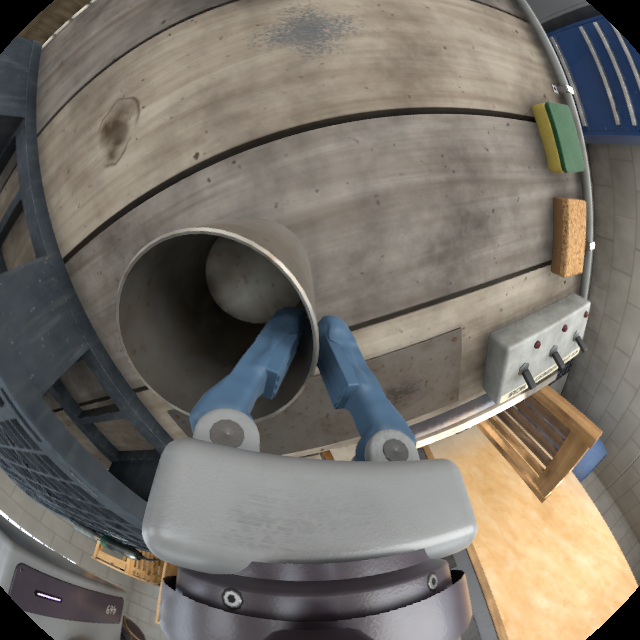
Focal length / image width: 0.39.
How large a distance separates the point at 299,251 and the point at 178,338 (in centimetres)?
8.6

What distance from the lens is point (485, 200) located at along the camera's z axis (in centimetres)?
20.7

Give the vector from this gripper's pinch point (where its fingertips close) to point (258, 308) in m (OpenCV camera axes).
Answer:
(-0.043, -0.014, 0.074)

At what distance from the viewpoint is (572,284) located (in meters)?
0.263

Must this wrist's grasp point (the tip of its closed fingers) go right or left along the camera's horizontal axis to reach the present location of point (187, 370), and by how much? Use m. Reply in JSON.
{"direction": "left", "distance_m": 0.066}

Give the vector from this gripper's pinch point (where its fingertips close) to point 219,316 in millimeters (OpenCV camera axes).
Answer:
(-72, -7, 61)

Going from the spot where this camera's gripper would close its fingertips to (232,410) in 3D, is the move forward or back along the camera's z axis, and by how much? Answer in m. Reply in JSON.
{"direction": "back", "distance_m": 0.058}

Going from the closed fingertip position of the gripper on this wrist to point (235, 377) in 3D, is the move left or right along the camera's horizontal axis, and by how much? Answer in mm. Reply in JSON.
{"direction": "left", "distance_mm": 22}

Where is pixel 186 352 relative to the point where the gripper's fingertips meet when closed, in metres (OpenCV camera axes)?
(-0.071, 0.014, 0.007)

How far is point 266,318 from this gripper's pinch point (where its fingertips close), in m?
0.086

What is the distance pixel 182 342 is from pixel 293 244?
0.279 feet

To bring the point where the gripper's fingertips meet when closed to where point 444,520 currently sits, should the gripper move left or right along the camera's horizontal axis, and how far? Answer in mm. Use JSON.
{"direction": "right", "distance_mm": 33}

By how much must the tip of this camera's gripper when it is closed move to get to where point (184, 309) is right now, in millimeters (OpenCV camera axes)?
(-81, -11, 22)

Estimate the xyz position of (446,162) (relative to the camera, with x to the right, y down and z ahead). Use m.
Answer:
(0.124, -0.155, 0.190)

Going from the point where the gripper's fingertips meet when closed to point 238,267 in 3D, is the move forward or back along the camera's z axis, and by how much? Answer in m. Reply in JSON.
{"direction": "forward", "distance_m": 0.059}

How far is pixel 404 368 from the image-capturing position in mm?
283

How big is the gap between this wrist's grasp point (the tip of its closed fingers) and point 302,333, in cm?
1.3

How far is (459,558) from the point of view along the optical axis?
2.595 feet

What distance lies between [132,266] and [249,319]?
13.0 centimetres

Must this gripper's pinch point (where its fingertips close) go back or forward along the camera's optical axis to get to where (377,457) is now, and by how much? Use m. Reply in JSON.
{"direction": "back", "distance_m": 0.058}
